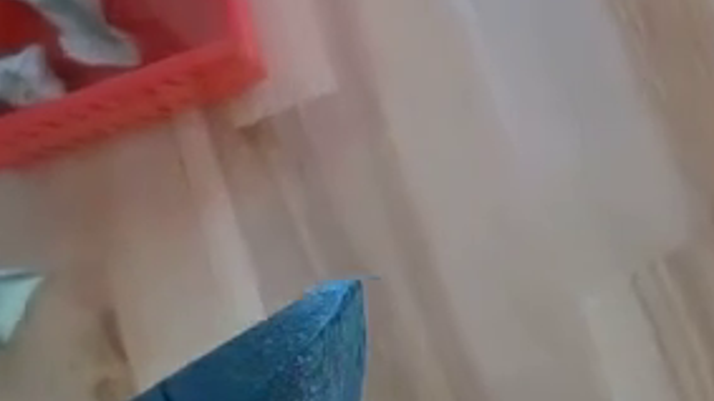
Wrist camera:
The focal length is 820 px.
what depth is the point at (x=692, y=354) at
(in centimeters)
22.2 centimeters
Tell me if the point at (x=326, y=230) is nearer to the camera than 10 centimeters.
no
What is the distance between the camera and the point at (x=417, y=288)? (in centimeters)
24.6 centimeters
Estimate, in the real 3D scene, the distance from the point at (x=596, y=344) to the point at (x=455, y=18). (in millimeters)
110 millimeters
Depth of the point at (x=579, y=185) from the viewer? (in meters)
0.238 meters
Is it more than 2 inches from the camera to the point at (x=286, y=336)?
yes
